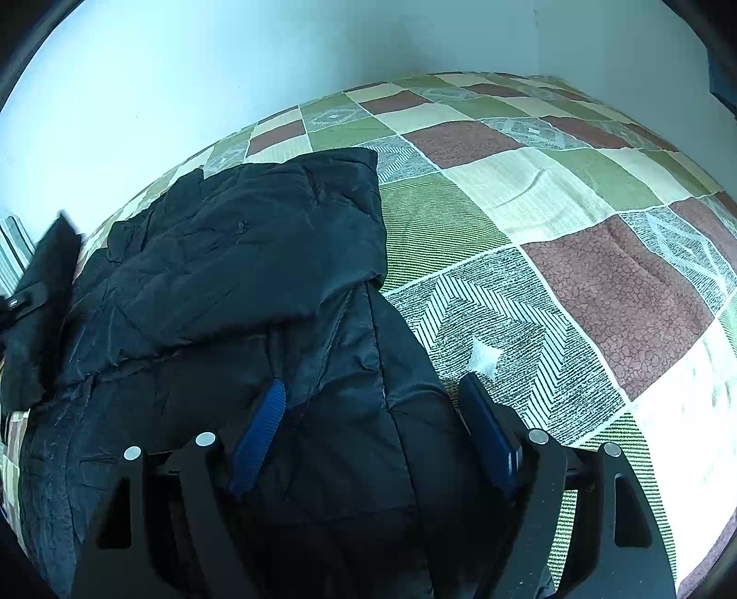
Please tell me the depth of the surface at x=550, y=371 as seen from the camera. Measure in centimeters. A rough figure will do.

10 cm

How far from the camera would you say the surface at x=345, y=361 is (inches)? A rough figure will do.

5 in

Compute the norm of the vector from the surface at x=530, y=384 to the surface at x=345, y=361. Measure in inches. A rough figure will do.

3 in

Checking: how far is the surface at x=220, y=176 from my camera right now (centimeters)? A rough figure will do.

26 cm

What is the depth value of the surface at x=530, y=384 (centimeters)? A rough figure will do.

10 cm

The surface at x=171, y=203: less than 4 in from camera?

No

